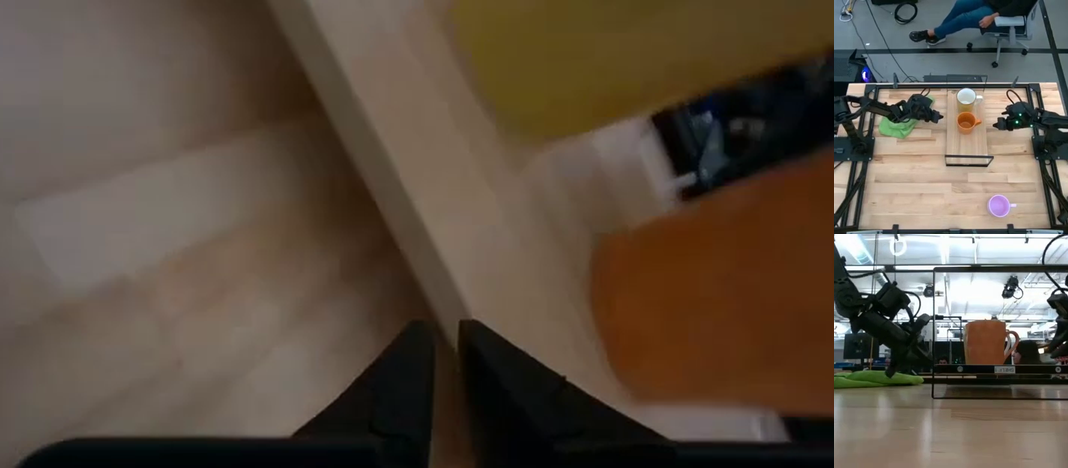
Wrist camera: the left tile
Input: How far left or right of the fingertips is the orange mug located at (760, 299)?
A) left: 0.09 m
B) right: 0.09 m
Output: B
